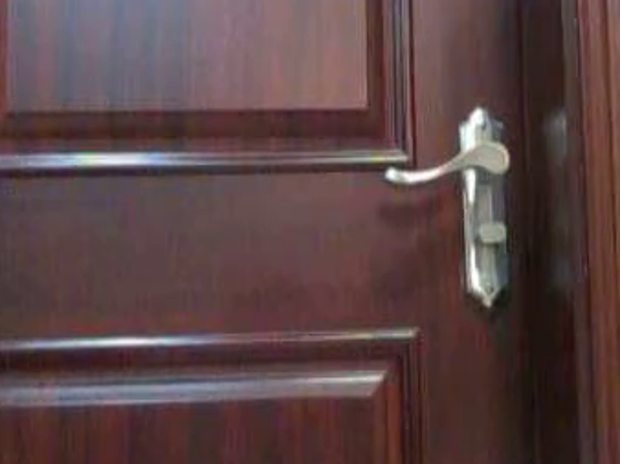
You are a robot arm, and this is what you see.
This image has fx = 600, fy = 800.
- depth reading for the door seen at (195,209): 585 mm.
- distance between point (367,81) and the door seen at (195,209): 195 mm.
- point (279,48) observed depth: 603 mm.
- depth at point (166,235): 582 mm.
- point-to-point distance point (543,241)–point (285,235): 245 mm.
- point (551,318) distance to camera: 522 mm.
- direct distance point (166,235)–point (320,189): 152 mm.
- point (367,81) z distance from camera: 599 mm.
